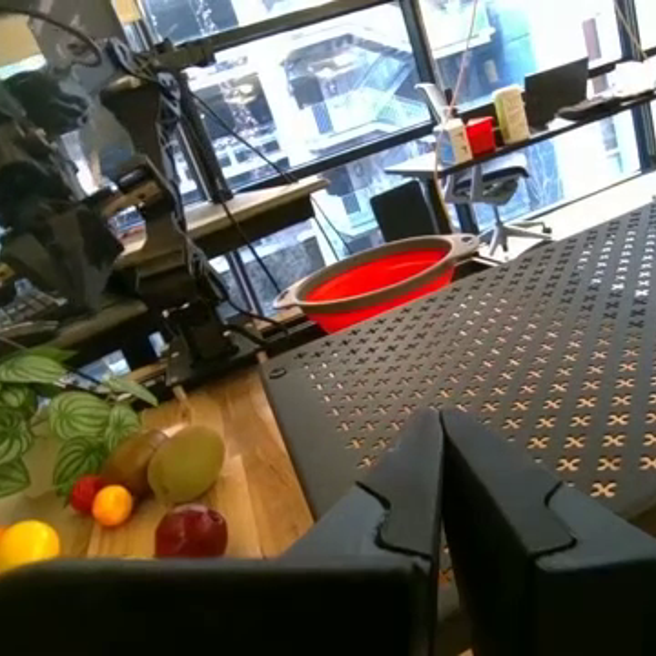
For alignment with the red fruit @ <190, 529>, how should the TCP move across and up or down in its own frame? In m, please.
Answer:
0.148 meters to the left, 0.212 meters down
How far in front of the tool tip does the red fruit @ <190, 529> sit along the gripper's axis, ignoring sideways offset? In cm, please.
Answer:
roughly 23.1 centimeters
